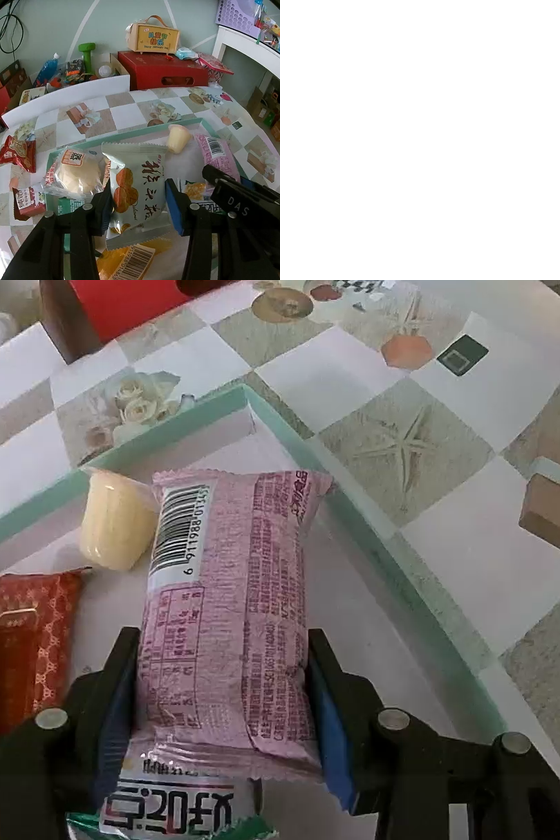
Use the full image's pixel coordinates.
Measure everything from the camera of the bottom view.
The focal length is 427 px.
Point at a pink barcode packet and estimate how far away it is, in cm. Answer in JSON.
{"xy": [226, 613], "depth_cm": 10.0}
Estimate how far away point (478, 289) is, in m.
0.23
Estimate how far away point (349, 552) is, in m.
0.16
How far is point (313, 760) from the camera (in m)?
0.09
